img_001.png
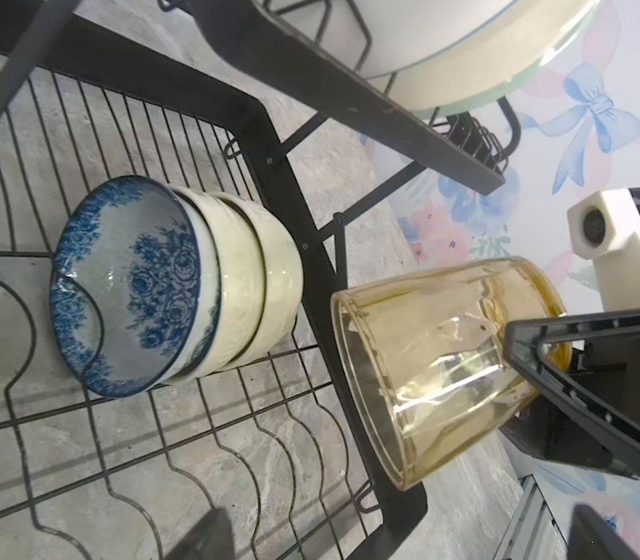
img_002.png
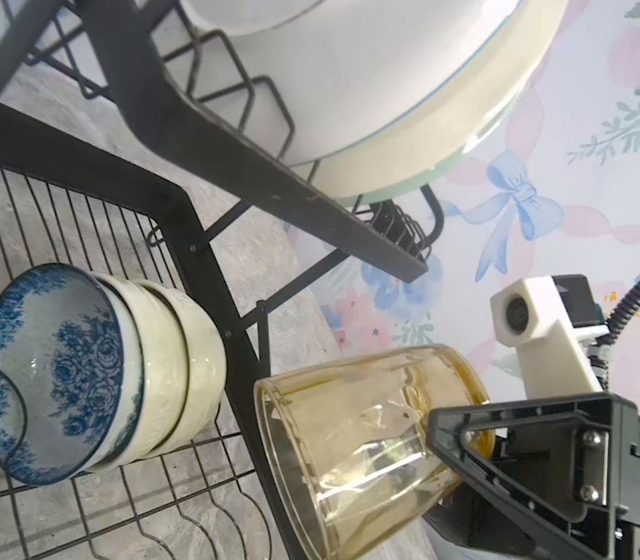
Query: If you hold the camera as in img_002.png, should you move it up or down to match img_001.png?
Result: down
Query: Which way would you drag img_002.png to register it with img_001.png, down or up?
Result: up
